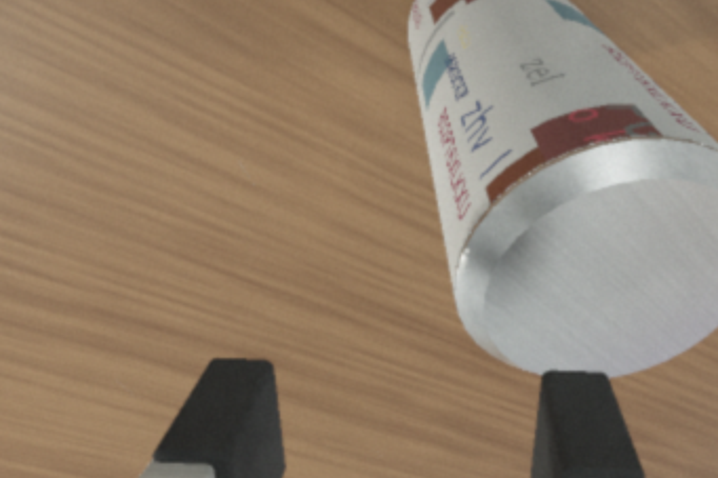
The z-distance from the camera to the can near (571, 182) is 7.8 centimeters.
The left-right offset of the can near (571, 182) with respect to the end effector is 2.3 centimeters to the right.
Laterally, the spot at pixel (110, 260) lies away from the gripper tips by 14.4 centimeters to the left.
The approach-axis offset between the TCP and the spot at pixel (110, 260) is 14.7 centimeters.
The gripper, to aim squarely at the can near (571, 182), must move in the image up.
